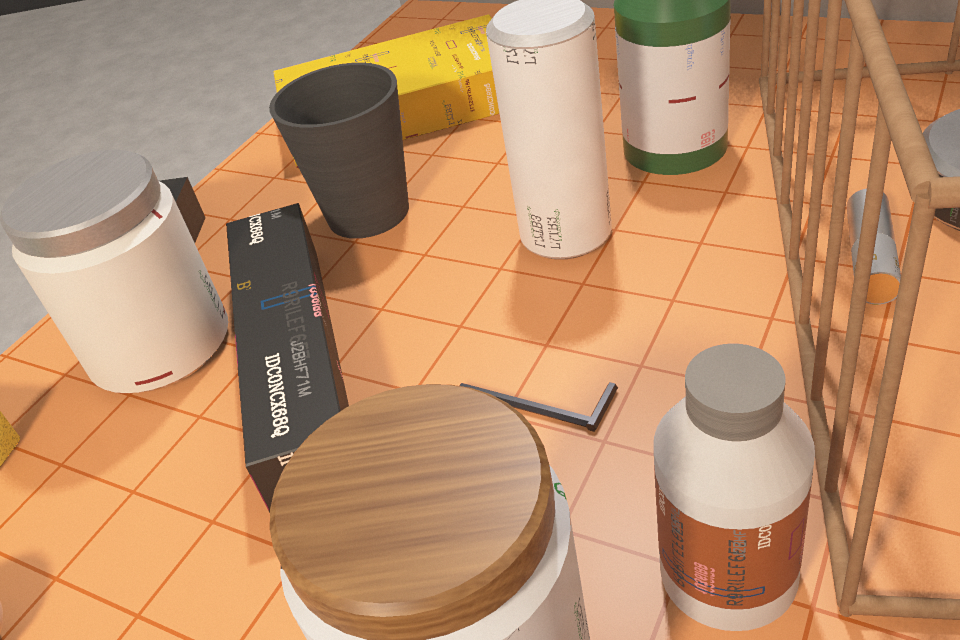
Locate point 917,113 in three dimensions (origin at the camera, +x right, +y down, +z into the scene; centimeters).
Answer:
(27.1, -12.8, 56.1)

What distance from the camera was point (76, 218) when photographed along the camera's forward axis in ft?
1.369

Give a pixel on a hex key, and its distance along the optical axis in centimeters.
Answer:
[558,412], 41.8 centimeters

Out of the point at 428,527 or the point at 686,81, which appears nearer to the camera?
the point at 428,527

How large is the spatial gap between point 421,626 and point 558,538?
0.137ft

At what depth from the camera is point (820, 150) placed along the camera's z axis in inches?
14.45

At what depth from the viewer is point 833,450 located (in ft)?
1.124

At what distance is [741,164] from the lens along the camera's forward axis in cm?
55.1

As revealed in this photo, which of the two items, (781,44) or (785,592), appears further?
(781,44)

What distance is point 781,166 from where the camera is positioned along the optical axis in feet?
1.734

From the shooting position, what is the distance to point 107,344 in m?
0.452

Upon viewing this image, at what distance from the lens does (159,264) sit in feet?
1.453

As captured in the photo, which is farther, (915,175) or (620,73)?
(620,73)

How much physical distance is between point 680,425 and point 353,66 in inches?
13.59

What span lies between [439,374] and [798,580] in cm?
19.7

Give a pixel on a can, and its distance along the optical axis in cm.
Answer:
(552, 124), 44.8 cm

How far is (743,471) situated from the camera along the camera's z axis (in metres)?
0.280

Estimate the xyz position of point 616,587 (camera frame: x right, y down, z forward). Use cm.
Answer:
(5.3, 10.4, 35.2)

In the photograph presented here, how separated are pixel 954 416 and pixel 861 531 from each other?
0.124 m
